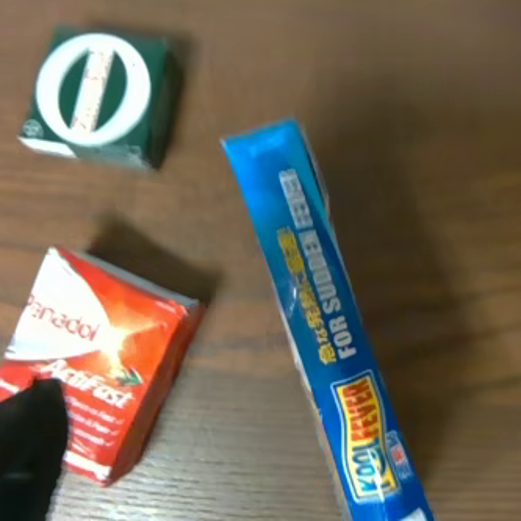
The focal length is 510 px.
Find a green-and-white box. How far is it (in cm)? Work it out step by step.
Position in the image: (105, 85)
Edge pixels: (34, 86), (172, 106)
Span in the image = √((172 - 34)² + (106 - 86)²) = 139 px
True span ≈ 6.6 cm
Distance from the camera = focal length × true span / span in the image = 510 × 6.6 / 139 = 24.2 cm
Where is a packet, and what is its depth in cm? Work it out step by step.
Position in the image: (380, 495)
Edge pixels: (292, 341), (360, 319)
Span in the image = √((360 - 292)² + (341 - 319)²) = 71 px
True span ≈ 2.2 cm
Distance from the camera = focal length × true span / span in the image = 510 × 2.2 / 71 = 15.8 cm
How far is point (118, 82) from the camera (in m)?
0.246
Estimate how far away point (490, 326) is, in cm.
24.8
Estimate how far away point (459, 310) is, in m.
0.250
